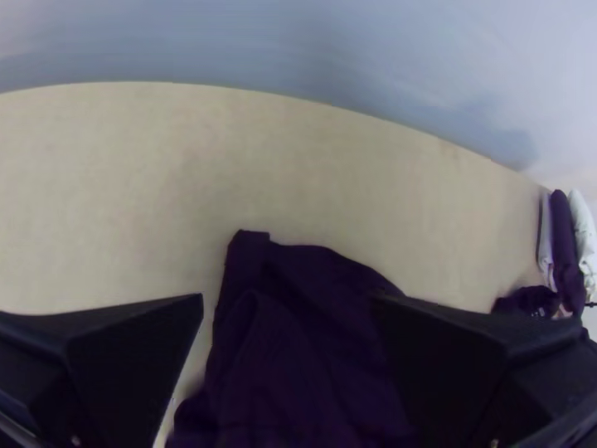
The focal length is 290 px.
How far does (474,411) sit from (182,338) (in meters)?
0.090

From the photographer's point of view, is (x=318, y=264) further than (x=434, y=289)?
No

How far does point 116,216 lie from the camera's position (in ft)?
0.539

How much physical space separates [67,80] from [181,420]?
0.432 m

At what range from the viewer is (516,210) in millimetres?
377

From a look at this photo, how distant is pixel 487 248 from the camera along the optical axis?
1.046ft

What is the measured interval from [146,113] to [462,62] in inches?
15.75

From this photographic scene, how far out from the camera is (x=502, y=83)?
336 millimetres

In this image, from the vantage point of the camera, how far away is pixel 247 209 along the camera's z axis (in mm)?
202

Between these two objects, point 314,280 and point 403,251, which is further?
point 403,251

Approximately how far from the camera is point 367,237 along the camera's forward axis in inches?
9.44

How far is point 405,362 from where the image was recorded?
79 millimetres

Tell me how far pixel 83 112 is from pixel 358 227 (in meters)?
0.243

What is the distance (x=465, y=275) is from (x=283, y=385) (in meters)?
0.240

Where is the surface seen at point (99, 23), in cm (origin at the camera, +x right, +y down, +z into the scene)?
(-22.0, -22.9, 20.1)

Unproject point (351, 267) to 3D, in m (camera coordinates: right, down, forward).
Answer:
(0.041, 0.034, 0.217)

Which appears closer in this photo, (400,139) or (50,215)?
(50,215)

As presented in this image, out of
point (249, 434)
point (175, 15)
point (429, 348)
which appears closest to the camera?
point (429, 348)

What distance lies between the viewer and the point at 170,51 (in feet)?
0.921

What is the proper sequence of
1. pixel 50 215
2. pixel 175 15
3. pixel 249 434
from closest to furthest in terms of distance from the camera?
pixel 50 215
pixel 249 434
pixel 175 15

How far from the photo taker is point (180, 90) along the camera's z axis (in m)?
0.193

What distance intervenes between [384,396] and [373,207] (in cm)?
17.3

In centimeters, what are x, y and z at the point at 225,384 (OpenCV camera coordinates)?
(-4.8, 10.9, 16.7)
